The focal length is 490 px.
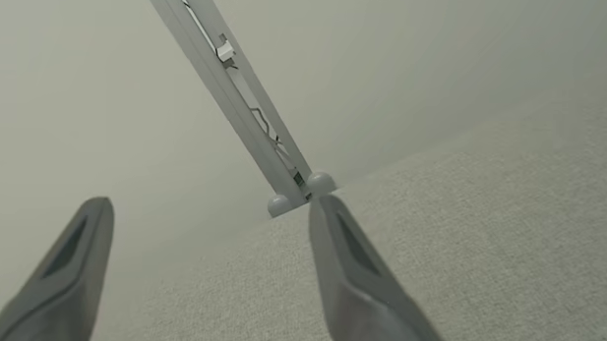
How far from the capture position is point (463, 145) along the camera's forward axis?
0.440m

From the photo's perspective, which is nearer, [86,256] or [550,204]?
[86,256]

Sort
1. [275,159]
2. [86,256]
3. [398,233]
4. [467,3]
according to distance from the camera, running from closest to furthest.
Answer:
1. [86,256]
2. [398,233]
3. [467,3]
4. [275,159]

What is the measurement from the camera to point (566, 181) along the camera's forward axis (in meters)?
0.347

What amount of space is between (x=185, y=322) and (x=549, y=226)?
0.871 ft

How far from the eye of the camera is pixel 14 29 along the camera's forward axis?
609 mm

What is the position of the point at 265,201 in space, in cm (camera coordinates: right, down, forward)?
(-6.3, 5.1, 79.0)

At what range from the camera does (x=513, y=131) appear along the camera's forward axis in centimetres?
42.7

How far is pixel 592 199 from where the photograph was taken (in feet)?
1.062

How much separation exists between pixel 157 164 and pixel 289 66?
0.831 ft

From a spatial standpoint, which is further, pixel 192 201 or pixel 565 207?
pixel 192 201

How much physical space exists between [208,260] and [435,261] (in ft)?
0.735

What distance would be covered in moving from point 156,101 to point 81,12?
0.166m

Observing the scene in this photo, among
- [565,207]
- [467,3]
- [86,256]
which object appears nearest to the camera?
[86,256]

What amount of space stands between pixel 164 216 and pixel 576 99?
22.89 inches

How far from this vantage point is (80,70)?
0.651m

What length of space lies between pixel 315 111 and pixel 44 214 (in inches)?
18.67

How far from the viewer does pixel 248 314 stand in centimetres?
36.8

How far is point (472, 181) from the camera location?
15.33 inches

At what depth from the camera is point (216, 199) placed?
77.8 cm

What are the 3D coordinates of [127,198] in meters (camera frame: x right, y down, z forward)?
(-0.283, 0.047, 0.755)

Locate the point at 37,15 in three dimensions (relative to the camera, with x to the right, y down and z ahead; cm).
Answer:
(-36.6, -21.5, 60.5)

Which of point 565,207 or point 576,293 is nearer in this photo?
point 576,293
